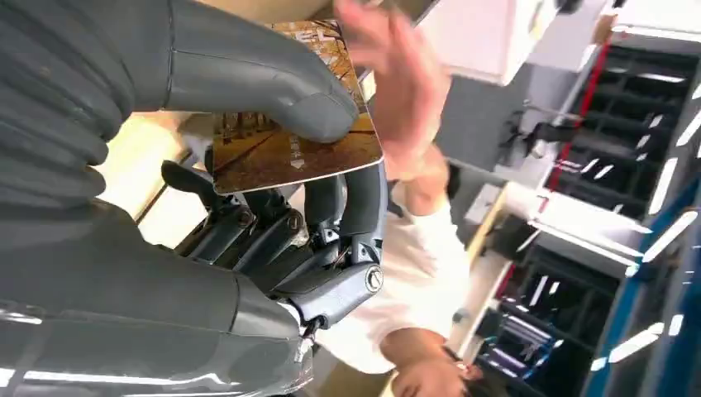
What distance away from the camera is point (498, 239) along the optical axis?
285.1 cm

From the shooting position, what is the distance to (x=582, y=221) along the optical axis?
16.221 ft

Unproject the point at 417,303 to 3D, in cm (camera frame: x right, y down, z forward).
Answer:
(14.8, 23.1, 80.3)

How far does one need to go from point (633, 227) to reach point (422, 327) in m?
5.24

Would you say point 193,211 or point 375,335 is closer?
point 193,211

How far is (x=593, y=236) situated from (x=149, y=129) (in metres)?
5.72

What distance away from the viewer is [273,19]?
519 millimetres

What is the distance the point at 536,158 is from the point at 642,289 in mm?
2090

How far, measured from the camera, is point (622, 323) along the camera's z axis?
4.35m

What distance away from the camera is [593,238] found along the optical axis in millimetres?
4866

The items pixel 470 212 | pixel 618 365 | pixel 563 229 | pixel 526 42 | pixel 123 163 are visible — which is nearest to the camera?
pixel 123 163

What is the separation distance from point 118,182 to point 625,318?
5582 mm

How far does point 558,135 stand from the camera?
4.55 m

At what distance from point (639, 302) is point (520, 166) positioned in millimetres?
2207

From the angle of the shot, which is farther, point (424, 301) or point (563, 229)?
point (563, 229)

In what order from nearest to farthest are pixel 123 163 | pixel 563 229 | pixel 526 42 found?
pixel 123 163, pixel 526 42, pixel 563 229

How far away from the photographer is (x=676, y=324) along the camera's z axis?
3.09 meters

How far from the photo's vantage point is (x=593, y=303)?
4.76 meters

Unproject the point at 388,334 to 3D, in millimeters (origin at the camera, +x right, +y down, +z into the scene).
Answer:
(85, 306, 819)

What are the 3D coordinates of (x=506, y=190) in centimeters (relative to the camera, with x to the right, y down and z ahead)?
(116.9, -7.9, 268.8)

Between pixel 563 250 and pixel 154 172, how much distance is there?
5.71 m

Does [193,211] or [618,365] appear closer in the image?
[193,211]

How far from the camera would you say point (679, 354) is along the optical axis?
297.2cm
